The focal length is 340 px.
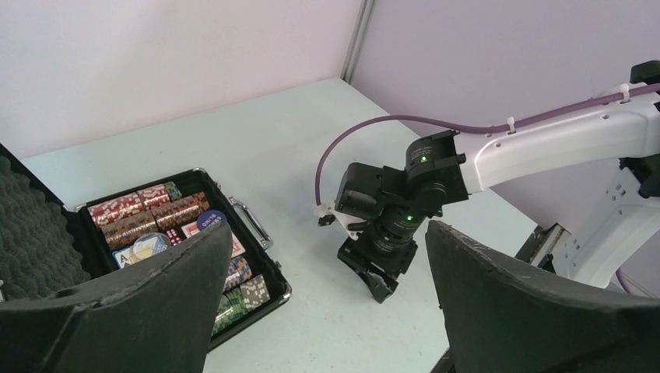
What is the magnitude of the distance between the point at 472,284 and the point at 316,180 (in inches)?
18.48

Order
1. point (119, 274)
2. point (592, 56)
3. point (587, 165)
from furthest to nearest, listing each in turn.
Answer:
point (587, 165), point (592, 56), point (119, 274)

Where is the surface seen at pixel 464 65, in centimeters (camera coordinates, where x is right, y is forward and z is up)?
(32.7, 82.0, 30.1)

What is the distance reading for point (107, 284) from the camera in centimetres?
7.9

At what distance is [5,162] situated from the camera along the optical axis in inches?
15.15

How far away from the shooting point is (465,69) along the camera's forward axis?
820mm

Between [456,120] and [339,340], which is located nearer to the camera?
[339,340]

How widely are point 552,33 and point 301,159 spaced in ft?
1.899

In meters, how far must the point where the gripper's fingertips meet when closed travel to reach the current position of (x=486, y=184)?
0.279

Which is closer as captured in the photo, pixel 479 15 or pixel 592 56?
pixel 592 56

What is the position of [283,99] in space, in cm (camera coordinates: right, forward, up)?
(-12.9, 89.8, 23.6)

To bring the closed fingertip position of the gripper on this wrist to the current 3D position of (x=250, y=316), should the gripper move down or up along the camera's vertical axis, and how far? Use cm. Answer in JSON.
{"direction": "down", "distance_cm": 15.9}

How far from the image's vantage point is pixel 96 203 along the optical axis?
0.513 meters

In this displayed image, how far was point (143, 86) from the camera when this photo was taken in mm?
657

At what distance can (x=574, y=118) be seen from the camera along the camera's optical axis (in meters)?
0.321

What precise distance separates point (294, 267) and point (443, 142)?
12.59 inches

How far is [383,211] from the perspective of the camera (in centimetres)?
44.6

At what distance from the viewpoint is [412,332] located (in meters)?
0.535

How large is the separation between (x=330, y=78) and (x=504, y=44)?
1.618 ft

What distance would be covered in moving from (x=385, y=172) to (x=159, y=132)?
20.54 inches

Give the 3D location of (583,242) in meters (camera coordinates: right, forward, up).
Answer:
(0.340, 0.447, -0.075)

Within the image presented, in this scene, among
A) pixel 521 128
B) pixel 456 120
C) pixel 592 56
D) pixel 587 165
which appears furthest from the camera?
pixel 456 120

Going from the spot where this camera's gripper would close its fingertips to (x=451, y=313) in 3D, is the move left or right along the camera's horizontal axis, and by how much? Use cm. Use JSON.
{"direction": "right", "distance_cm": 4.4}

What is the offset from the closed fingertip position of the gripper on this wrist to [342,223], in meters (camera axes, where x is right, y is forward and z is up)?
(0.018, 0.354, -0.036)

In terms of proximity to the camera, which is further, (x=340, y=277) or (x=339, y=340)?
(x=340, y=277)

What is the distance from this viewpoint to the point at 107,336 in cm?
6.7

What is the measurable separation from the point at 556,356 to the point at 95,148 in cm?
76.4
